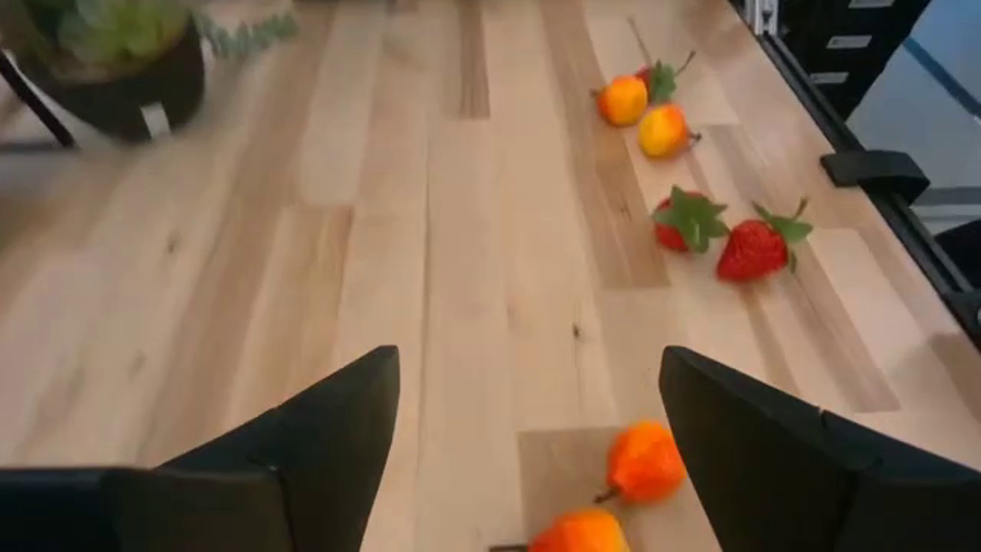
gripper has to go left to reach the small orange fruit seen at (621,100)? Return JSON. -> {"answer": false}
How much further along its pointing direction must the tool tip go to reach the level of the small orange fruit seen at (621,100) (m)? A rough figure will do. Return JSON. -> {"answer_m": 0.26}
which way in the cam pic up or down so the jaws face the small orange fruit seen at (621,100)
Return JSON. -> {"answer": "up"}
